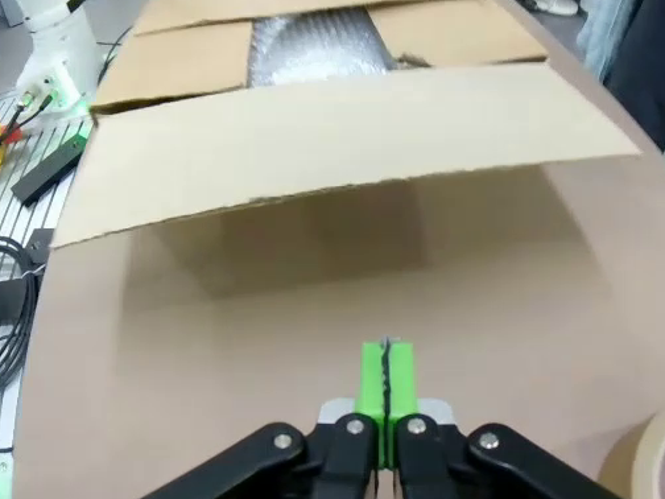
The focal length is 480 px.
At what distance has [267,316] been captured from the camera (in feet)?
1.032

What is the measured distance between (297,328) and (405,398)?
19.0 centimetres

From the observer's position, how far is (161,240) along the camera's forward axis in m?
0.364

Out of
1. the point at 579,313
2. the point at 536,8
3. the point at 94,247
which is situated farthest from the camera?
the point at 536,8

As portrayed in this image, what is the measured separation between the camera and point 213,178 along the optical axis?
0.795 feet

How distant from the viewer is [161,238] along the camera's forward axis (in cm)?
36.6

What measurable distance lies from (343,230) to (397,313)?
0.273ft

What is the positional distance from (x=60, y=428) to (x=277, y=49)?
329 millimetres

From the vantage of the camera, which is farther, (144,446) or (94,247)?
(94,247)

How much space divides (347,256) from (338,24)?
0.205 meters

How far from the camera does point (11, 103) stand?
835 mm

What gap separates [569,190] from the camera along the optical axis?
372mm

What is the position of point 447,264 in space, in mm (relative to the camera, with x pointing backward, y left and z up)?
(-333, -83, -11)

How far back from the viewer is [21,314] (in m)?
0.477

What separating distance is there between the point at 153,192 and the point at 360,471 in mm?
197

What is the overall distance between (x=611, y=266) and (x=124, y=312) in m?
0.370

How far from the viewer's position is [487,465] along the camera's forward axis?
0.091 m

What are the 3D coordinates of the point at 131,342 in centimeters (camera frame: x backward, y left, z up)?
(-30.6, 14.1, -6.5)

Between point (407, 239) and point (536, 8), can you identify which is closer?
point (407, 239)

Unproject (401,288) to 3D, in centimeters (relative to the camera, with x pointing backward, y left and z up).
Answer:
(-32.3, -4.8, -2.7)

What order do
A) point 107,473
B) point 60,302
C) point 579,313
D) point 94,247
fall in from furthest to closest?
point 94,247 > point 60,302 > point 579,313 > point 107,473

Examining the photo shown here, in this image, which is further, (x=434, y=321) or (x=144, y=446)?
(x=434, y=321)

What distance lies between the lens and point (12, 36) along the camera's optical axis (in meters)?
3.093
